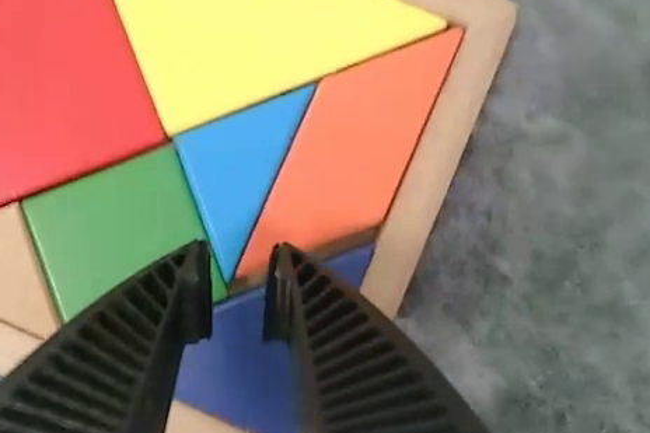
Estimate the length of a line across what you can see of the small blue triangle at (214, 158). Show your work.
True size ≈ 2.4 cm
Endpoints: (174, 141), (271, 184)
Size in the image = √((271 - 174)² + (184 - 141)²) = 106 px
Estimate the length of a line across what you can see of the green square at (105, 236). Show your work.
True size ≈ 3.6 cm
Endpoints: (41, 261), (193, 203)
Size in the image = √((193 - 41)² + (261 - 203)²) = 163 px
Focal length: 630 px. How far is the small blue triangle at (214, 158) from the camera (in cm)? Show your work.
Distance = focal length · true size / size in the image = 630 · 2.4 / 106 = 14.3 cm
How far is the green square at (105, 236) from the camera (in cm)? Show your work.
Distance = focal length · true size / size in the image = 630 · 3.6 / 163 = 13.9 cm
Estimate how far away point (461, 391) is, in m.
0.151
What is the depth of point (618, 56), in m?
0.157
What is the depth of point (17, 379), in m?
0.089
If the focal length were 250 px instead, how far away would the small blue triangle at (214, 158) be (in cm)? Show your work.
Distance = focal length · true size / size in the image = 250 · 2.4 / 106 = 5.7 cm
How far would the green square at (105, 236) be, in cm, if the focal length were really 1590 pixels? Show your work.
Distance = focal length · true size / size in the image = 1590 · 3.6 / 163 = 35.1 cm
